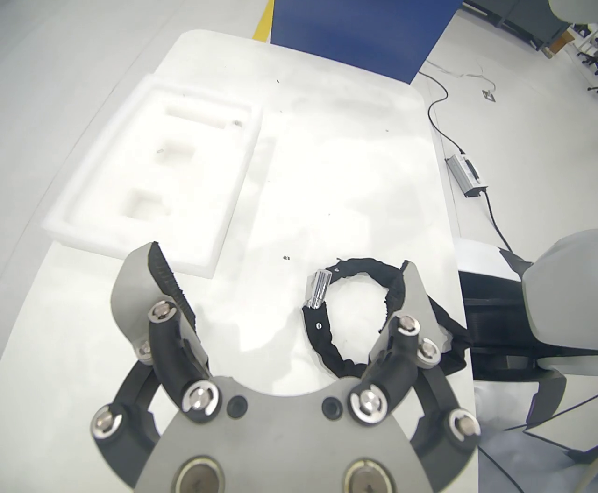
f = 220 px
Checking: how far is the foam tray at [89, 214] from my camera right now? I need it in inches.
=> 10.3 in
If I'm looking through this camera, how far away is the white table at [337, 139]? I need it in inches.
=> 17.0 in
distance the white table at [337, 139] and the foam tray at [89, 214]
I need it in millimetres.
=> 416 mm
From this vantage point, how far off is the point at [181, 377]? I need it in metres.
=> 0.066 m
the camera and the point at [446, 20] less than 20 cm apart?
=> nope
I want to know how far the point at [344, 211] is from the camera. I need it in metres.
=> 0.370 m
